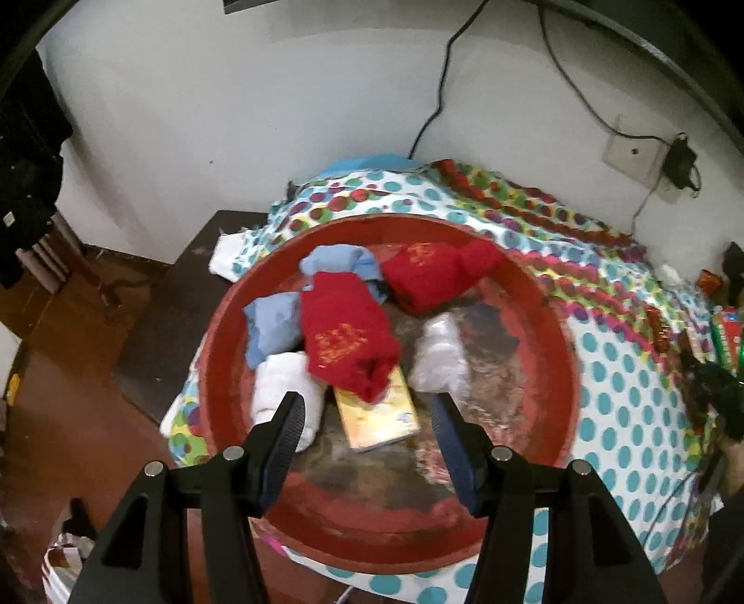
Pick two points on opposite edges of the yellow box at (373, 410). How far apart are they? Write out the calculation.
True span: about 5.4 cm
Edges: (341, 422), (411, 398)
Span in the image = sqrt((411 - 341)^2 + (422 - 398)^2) = 74 px
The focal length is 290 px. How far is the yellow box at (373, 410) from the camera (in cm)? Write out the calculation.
Distance = focal length * true span / span in the image = 290 * 5.4 / 74 = 21.2 cm
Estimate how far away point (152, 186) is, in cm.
63.1
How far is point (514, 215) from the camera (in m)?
0.352
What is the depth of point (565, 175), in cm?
31.4
